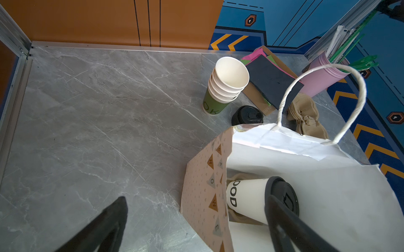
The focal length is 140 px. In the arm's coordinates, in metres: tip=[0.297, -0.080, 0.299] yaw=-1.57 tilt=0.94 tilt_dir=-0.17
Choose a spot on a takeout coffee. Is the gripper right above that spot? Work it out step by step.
Takeout coffee: at (247, 200)
Spot straight below the gripper: (168, 200)
Error right in the image ≈ 0.148 m
Error up in the image ≈ -0.002 m
Image right, in the arm's axes = (cos(yaw), sin(yaw)) = (cos(-1.57), sin(-1.57)) = (0.001, -1.000)
Image up, in the arm's axes = (-sin(yaw), cos(yaw)) = (1.000, 0.001)
Move = error right × image right + error up × image up = 0.148 × (0.001, -1.000) + (-0.002) × (1.000, 0.001) = (-0.002, -0.148) m
New position = tip + move = (0.297, -0.080) + (-0.002, -0.148) = (0.295, -0.228) m
Distance to move = √((-0.002)² + (-0.148)²) = 0.148 m
Lined up (within 0.02 m)? 0.148 ≥ 0.02, so no
